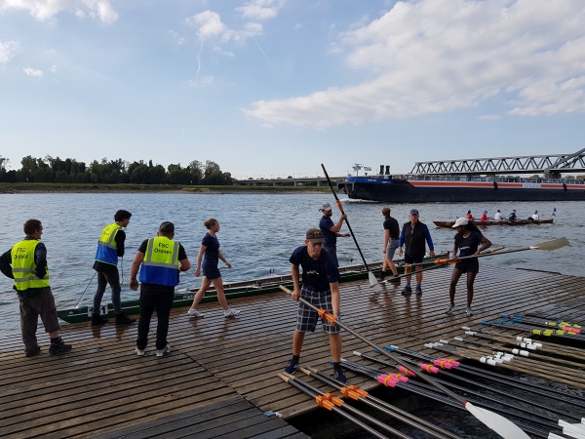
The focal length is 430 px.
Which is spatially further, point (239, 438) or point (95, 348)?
point (95, 348)

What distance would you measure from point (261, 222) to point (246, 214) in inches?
494

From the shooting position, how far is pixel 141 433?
4.04 m

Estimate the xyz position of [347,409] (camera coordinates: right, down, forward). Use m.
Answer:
(0.59, 2.03, 4.63)

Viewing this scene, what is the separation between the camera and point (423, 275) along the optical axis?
479 inches

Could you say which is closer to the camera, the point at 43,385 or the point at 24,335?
the point at 43,385

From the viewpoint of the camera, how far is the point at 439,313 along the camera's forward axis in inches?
335

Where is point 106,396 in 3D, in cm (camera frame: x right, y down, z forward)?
(-206, 197, 482)

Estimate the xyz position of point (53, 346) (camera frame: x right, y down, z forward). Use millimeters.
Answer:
(-3334, 1772, 6035)

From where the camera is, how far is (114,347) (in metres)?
6.32

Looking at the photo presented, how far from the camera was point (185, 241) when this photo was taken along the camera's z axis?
92.5 feet

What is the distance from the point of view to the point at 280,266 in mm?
19562

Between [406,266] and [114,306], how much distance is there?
20.9 ft

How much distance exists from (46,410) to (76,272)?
51.4ft

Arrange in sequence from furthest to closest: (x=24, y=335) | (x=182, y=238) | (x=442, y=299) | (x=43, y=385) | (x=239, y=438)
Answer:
(x=182, y=238)
(x=442, y=299)
(x=24, y=335)
(x=43, y=385)
(x=239, y=438)

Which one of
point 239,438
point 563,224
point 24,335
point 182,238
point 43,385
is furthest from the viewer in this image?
point 563,224

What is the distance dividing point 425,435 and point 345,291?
560 centimetres

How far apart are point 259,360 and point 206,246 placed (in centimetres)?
246

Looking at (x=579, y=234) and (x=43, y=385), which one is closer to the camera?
(x=43, y=385)

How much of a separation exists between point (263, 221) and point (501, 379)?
124 ft

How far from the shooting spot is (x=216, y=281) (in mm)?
7723

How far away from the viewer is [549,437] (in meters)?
3.94

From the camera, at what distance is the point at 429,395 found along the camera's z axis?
4793 millimetres
